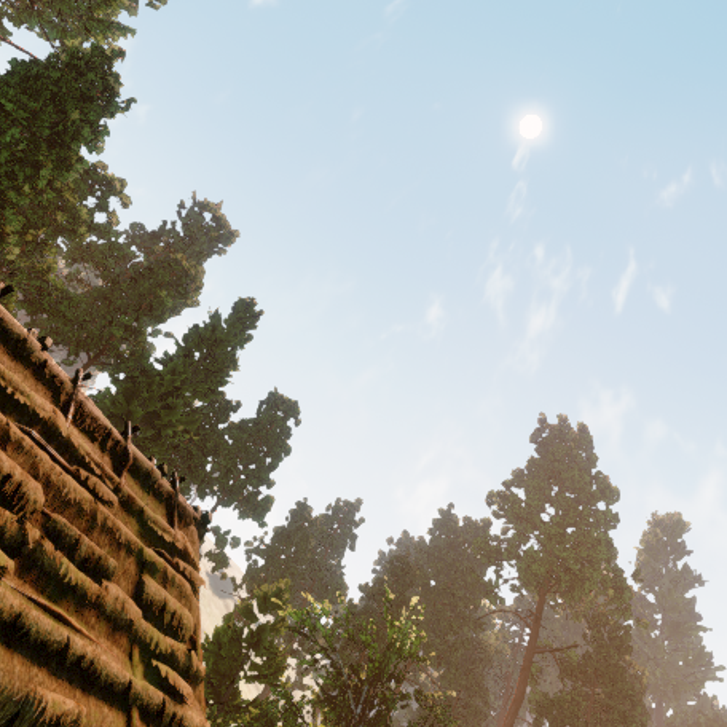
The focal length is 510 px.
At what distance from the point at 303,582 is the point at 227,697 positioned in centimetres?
3305

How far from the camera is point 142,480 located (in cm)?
1236

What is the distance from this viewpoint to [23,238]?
3764cm

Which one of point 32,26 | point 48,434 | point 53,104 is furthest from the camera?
point 32,26

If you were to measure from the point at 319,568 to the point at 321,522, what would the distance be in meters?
6.26

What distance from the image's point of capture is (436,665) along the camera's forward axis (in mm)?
61372

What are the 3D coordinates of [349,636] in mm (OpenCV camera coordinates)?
(-574, 15304, 29868)

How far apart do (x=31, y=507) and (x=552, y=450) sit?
227ft

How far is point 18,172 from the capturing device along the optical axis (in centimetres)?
3019

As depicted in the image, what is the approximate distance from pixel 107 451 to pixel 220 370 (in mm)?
41100

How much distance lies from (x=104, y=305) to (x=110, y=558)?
44.1m

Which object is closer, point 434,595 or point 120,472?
point 120,472

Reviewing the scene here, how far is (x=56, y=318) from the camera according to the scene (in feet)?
137

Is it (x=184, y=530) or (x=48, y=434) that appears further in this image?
(x=184, y=530)

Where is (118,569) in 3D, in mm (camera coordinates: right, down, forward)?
(-4392, 3726, 9978)

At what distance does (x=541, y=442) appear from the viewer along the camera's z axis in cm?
6907

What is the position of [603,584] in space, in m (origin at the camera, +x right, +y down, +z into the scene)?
(26.77, 24.29, 55.76)

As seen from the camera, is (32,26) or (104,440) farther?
(32,26)

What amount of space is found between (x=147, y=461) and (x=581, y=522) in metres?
60.4

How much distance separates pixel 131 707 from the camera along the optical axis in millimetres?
8473

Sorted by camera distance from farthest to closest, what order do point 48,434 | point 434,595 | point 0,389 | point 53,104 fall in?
point 434,595, point 53,104, point 48,434, point 0,389

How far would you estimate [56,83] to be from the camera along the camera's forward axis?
3267cm

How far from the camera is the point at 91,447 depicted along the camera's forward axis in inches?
434
